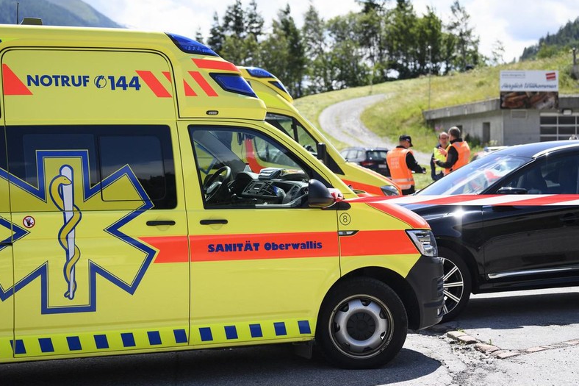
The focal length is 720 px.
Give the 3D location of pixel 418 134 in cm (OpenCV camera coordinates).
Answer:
(956, -431, 5375)

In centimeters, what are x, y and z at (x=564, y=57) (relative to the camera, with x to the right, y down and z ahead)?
(2355, -1157, 6215)

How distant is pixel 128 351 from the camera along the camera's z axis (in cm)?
502

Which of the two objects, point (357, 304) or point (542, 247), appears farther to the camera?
point (542, 247)

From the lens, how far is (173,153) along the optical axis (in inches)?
202

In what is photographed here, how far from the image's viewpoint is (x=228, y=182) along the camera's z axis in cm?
538

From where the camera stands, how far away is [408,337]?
669 cm

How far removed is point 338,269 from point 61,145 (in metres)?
2.17

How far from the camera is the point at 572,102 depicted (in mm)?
45429

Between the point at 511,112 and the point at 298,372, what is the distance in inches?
1637

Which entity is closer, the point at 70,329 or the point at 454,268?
the point at 70,329

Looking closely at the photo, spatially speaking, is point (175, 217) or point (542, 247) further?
point (542, 247)

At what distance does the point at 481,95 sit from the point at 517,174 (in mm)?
53516

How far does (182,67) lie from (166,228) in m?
1.17

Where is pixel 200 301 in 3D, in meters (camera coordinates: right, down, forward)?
(-0.62, 0.76, 5.10)

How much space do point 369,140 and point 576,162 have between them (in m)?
48.1

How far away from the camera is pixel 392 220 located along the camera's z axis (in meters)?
5.58

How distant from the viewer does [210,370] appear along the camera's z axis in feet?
18.8

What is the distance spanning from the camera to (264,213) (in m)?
5.30

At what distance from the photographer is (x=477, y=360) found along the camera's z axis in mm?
5834

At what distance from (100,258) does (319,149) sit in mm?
4880
